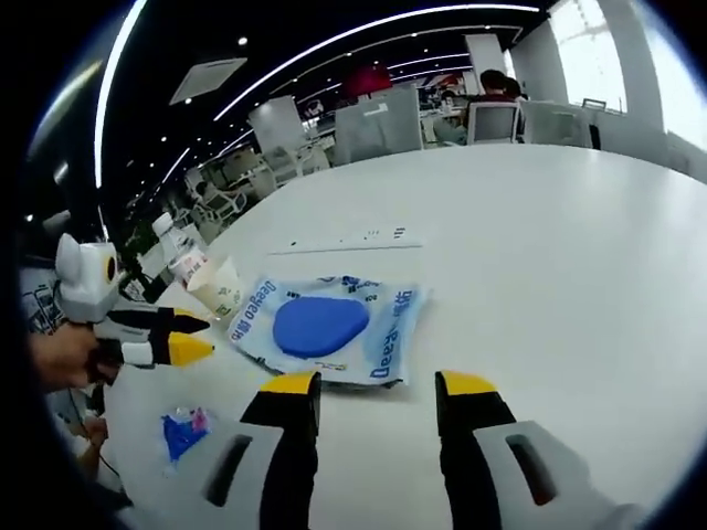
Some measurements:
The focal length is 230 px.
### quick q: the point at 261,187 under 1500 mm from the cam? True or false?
False.

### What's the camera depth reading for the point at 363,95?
2601 mm.

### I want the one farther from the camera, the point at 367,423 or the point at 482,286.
The point at 482,286.

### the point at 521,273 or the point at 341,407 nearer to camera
The point at 341,407.

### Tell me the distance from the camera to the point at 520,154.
525 mm.

